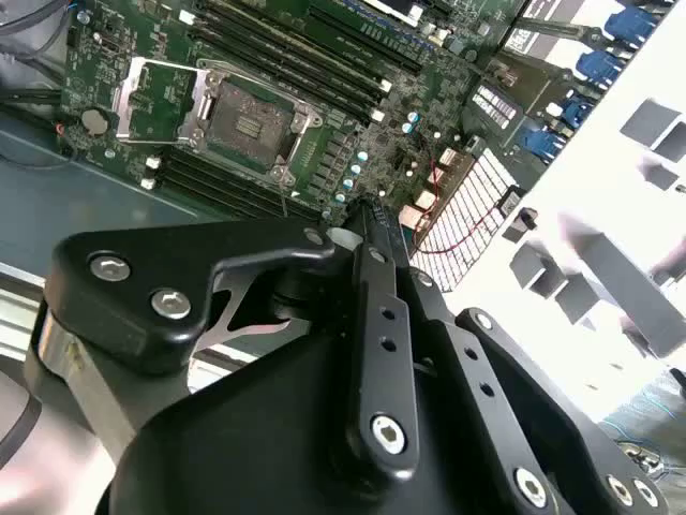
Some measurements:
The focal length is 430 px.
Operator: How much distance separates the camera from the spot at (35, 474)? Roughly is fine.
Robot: approx. 376 millimetres
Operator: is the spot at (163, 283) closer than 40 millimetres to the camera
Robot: no
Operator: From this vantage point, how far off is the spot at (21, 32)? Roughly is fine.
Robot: approx. 323 millimetres
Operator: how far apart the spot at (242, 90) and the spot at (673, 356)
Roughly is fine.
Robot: approx. 361 millimetres
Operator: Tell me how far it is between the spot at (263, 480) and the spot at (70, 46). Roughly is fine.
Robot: approx. 370 millimetres
